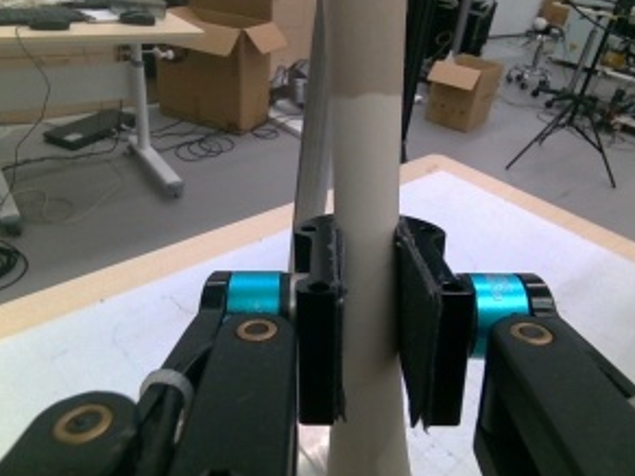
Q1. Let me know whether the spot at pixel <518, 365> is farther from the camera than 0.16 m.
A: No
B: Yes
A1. A

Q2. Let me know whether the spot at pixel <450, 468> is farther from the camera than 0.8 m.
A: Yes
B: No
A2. B

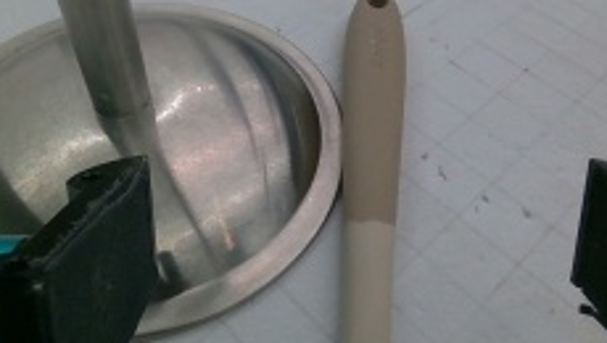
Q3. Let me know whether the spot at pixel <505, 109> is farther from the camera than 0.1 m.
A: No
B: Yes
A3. B

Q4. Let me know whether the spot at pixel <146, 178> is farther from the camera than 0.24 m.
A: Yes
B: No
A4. B

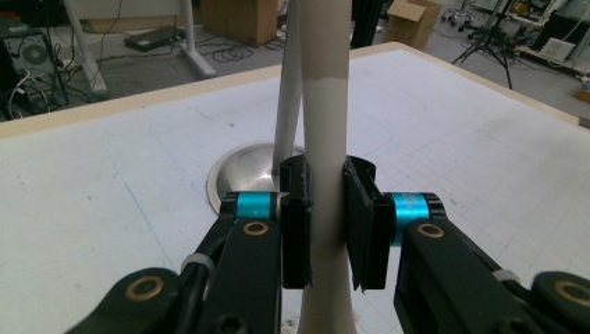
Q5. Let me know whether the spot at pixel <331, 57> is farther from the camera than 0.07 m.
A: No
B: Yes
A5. B

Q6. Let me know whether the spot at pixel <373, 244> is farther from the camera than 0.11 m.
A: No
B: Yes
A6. A

